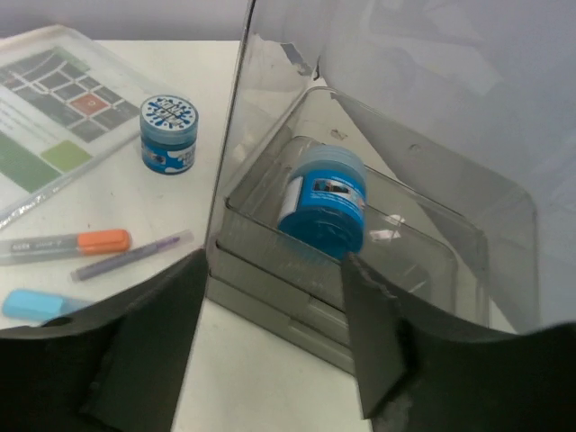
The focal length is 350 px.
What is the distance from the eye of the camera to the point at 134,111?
47.6cm

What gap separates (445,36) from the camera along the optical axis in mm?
441

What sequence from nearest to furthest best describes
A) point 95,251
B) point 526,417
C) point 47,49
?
point 526,417, point 95,251, point 47,49

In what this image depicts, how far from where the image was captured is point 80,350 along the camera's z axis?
0.201ft

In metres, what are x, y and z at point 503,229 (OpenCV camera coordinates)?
(0.210, 0.008, 0.342)

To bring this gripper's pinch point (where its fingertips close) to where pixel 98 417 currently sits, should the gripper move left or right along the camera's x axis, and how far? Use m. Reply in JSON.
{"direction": "left", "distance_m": 0.032}

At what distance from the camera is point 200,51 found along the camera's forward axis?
60.4 cm

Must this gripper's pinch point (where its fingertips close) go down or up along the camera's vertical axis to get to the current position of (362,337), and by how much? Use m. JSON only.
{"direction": "down", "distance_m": 0.020}

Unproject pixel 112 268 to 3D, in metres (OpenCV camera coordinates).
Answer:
(-0.174, 0.047, 0.345)

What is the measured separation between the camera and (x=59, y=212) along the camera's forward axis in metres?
0.366

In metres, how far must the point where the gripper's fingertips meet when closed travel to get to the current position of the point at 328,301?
0.135

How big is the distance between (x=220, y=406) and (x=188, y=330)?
22.0 centimetres

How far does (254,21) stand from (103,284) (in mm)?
291

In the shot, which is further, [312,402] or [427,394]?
[312,402]

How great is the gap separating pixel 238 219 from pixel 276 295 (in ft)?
0.282

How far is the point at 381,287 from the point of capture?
0.102 m

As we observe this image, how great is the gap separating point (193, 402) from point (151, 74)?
1.519 ft

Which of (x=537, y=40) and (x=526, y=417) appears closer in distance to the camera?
(x=526, y=417)

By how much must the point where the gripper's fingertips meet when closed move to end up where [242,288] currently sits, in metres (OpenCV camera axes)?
(-0.034, 0.043, 0.161)

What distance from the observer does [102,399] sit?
68 millimetres

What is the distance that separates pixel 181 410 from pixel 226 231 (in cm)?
16.3

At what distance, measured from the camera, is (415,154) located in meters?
0.363

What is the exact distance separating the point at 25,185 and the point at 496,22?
1.773ft

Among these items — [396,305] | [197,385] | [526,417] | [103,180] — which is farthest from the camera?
[103,180]

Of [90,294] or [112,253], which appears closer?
[90,294]

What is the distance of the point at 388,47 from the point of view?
1.702ft

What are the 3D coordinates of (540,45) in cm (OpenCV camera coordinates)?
(25.7, -18.0, 35.6)
